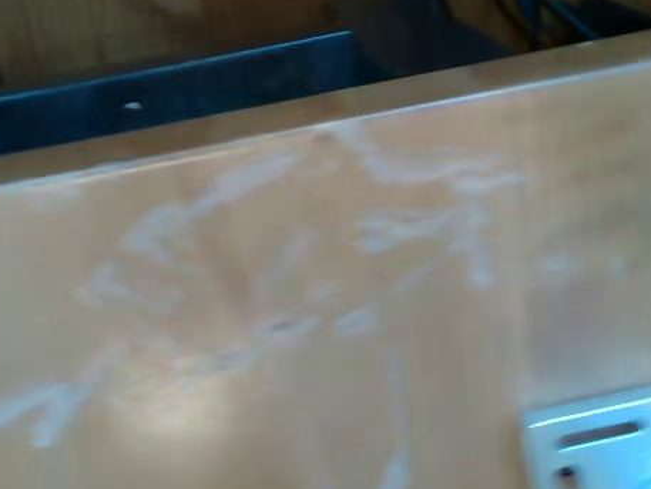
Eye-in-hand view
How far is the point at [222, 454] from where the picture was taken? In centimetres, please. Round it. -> 33 centimetres.
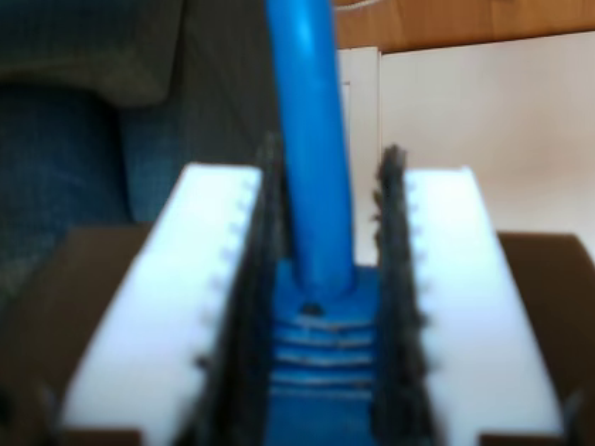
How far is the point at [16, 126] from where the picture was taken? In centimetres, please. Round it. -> 101 centimetres.
